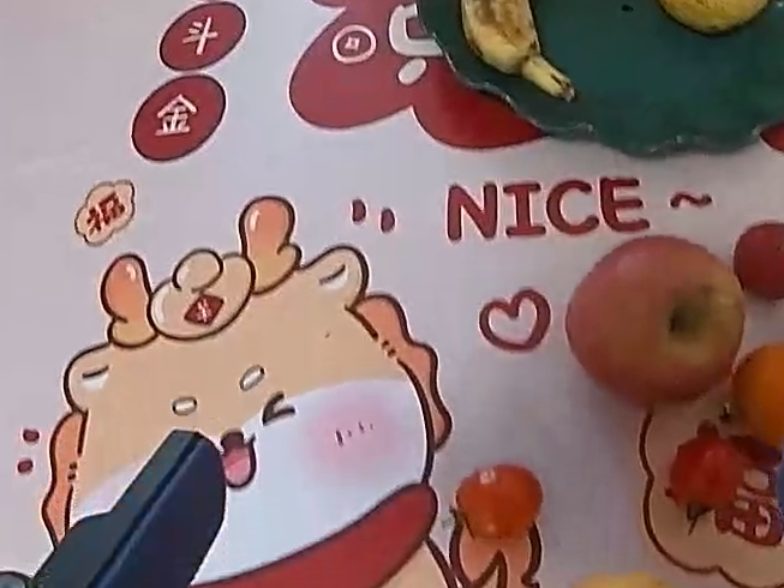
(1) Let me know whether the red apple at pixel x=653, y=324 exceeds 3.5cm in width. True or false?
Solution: True
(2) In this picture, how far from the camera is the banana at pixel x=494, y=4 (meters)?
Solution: 0.349m
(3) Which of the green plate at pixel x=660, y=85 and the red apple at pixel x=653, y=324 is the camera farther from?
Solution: The green plate
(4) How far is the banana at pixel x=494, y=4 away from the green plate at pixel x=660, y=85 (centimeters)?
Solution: 9.4cm
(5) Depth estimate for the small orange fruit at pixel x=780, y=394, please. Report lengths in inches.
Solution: 9.7in
